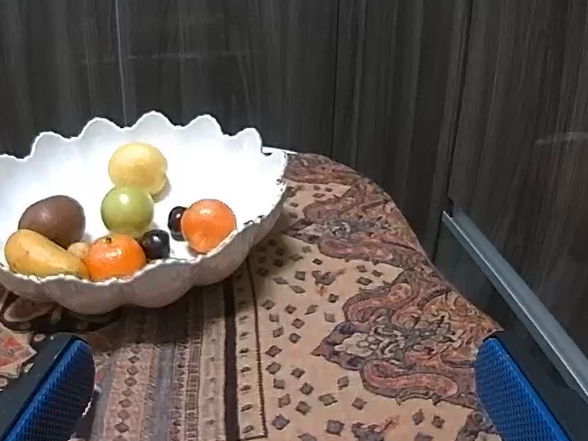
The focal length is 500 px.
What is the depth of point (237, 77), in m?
0.888
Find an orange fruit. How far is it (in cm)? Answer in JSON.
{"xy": [206, 223], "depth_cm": 38.9}
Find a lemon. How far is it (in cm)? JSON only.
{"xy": [138, 164], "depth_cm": 46.3}
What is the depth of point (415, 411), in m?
0.270
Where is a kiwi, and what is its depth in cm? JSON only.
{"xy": [57, 219], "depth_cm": 37.2}
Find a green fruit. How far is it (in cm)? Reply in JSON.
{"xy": [125, 208], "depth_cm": 40.5}
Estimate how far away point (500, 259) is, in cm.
50.8
